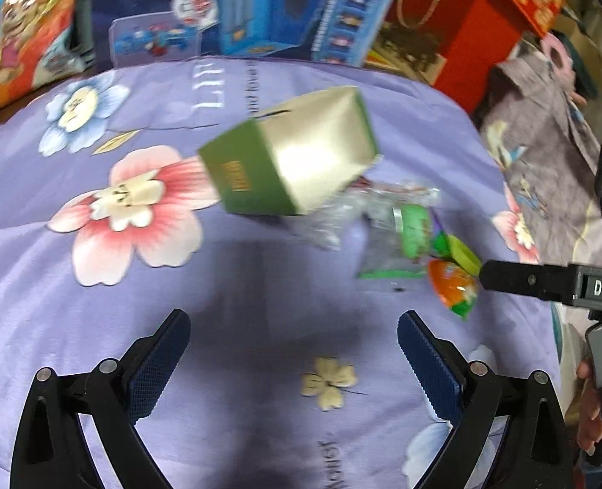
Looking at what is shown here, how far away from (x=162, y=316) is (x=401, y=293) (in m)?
0.196

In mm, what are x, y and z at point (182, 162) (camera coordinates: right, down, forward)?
(-100, -70, 197)

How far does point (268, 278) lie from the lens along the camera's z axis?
0.635 feet

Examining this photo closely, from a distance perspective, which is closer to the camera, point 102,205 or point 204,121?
point 102,205

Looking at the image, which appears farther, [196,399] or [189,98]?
[189,98]

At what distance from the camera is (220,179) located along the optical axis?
0.182 metres

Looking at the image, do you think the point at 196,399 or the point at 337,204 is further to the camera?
the point at 337,204

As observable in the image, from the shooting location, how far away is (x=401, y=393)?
17.2 centimetres

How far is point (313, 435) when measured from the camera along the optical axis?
143mm

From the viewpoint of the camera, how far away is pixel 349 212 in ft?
0.674

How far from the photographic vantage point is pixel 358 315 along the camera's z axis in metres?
0.198

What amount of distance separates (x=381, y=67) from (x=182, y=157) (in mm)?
531

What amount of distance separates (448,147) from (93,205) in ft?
1.533

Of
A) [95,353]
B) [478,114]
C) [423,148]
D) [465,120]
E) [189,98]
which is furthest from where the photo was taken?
[478,114]

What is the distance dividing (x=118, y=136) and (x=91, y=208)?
0.123m

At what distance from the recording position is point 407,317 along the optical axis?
0.342 feet

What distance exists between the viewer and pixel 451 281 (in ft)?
0.741

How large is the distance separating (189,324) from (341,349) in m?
0.117

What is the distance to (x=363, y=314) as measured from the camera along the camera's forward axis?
0.654 feet

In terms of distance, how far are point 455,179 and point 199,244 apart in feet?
1.141

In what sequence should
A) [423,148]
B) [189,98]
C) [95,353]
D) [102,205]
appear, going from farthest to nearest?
[423,148]
[189,98]
[102,205]
[95,353]

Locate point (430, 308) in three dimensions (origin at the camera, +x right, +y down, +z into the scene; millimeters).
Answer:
(123, 61, 220)

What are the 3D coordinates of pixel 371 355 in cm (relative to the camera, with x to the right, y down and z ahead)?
(5.5, 8.5, 18.4)
